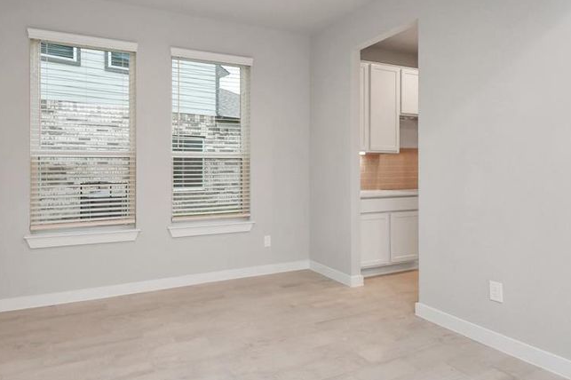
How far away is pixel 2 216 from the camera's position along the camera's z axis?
9.71 feet

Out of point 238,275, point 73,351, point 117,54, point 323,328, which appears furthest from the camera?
point 238,275

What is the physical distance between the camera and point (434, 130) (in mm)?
3055

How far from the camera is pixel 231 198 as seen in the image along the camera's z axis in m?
4.12

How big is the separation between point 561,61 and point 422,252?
1.58 metres

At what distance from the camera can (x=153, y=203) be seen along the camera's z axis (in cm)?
360

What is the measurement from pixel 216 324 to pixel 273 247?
1.56 m

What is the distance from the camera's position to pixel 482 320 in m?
2.77

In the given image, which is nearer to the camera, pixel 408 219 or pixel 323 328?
pixel 323 328

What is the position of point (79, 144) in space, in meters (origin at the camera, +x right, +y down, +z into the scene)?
(-1.83, -0.41, 3.23)

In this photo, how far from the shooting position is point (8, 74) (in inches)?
116

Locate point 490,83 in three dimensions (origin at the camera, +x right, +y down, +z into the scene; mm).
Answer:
(1324, -704, 2658)

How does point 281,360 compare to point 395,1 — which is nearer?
point 281,360

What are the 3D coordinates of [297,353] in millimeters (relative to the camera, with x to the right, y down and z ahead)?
(60, 1029, 2490)

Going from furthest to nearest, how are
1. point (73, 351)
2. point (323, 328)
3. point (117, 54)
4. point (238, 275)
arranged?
1. point (238, 275)
2. point (117, 54)
3. point (323, 328)
4. point (73, 351)

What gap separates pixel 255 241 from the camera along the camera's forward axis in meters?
4.23

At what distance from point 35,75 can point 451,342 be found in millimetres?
3808

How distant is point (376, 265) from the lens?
427cm

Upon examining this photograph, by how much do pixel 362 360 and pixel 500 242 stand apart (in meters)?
1.16

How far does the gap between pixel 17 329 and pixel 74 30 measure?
8.16 feet

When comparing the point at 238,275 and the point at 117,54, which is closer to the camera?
the point at 117,54

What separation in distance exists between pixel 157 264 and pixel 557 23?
349 cm

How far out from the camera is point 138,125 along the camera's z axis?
347 cm
